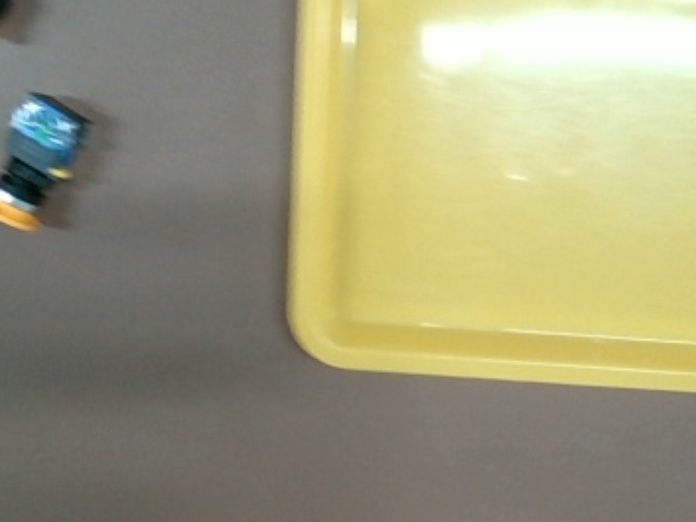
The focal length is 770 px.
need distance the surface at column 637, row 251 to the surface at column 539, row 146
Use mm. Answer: About 93 millimeters.
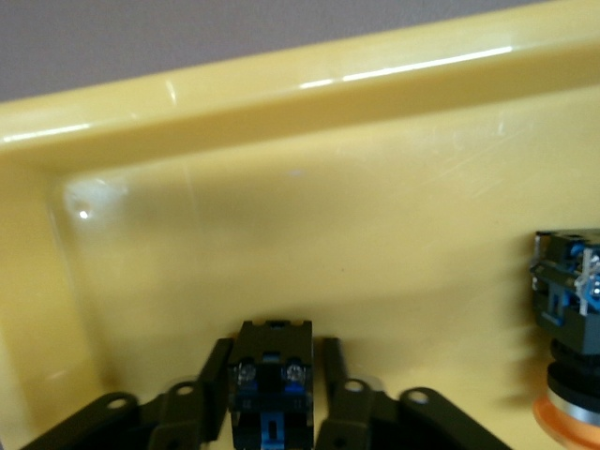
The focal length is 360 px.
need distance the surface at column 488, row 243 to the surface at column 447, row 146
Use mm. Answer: About 43 millimeters.
